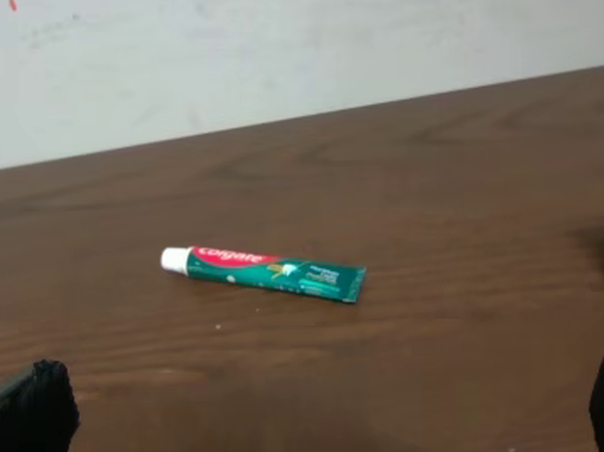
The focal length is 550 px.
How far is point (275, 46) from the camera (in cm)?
58.3
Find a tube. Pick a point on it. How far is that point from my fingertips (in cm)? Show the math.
Where the fingertips would meet: at (314, 385), depth ≈ 9.5 cm
Tube: at (321, 280), depth ≈ 36.3 cm
Forward = object depth − fingertip depth = 36.3 − 9.5 = 26.8 cm
Right of the fingertips ≈ 0.2 cm
Down from the fingertips ≈ 2.5 cm
Total distance = √(forward² + right² + down²) = √(26.8² + 0.2² + 2.5²) = 26.9 cm
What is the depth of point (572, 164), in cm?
47.1
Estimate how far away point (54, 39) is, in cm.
55.1
